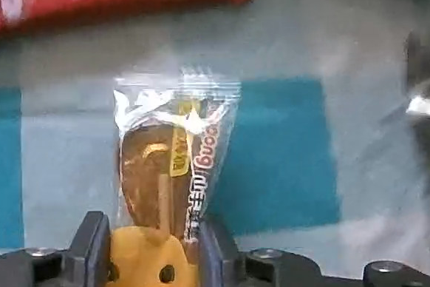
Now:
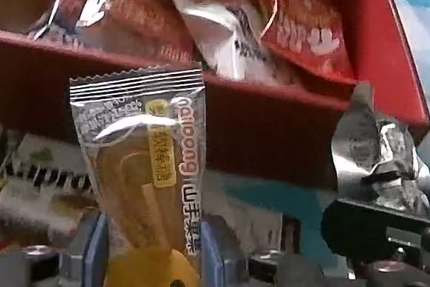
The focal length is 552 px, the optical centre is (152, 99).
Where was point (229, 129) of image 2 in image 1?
out of view
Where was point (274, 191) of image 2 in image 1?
out of view
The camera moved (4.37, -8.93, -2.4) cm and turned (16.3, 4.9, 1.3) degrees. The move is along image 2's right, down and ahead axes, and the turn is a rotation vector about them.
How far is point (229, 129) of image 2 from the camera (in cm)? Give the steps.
Match in image 1: out of view, so can't triangulate
Depth by eye ≈ 28.1 cm
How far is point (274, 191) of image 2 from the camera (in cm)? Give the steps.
Match in image 1: out of view, so can't triangulate
Depth by eye ≈ 30.5 cm
